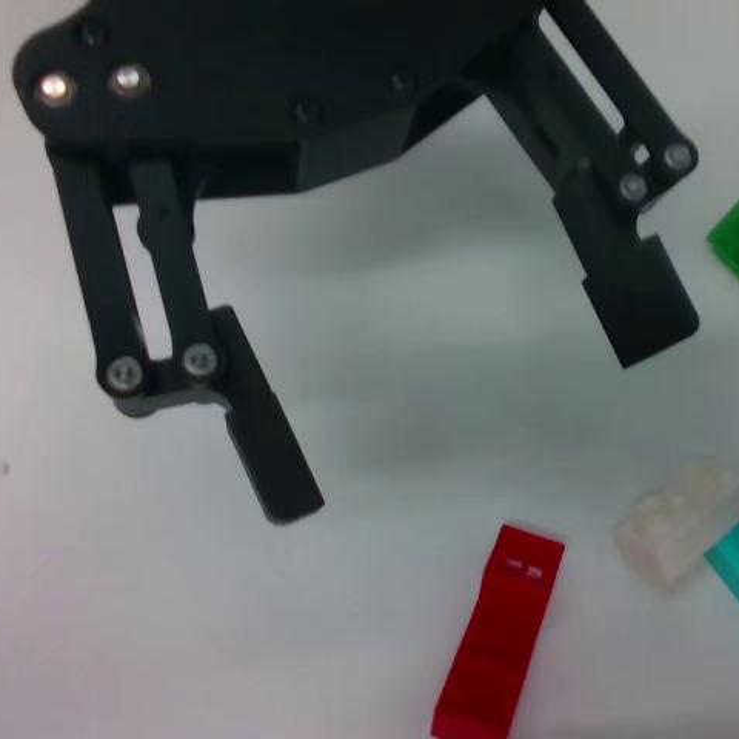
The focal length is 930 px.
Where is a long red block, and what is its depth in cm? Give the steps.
Location: (502, 631)
Opposite edges: (465, 629), (532, 649)
Span in the image = √((532 - 465)² + (649 - 629)²) = 70 px
Real span ≈ 1.5 cm
Depth = focal length · real span / span in the image = 930 · 1.5 / 70 = 19.9 cm
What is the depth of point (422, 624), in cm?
21.1
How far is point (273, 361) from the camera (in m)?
0.252
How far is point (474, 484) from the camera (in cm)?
23.2
